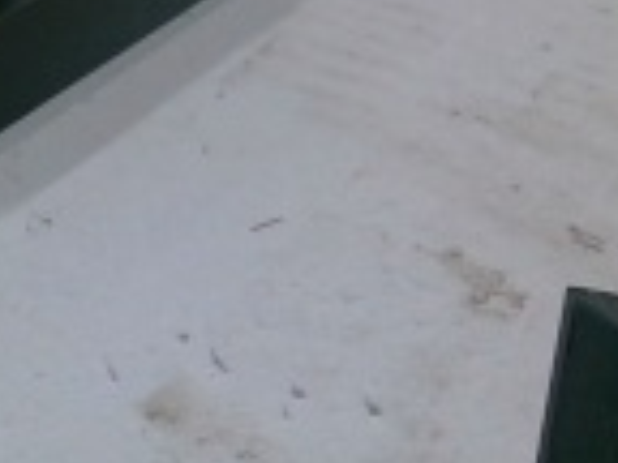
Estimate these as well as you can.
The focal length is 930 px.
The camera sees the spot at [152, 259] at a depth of 20 cm.
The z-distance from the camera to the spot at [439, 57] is 28 cm.
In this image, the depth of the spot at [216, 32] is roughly 28 cm.
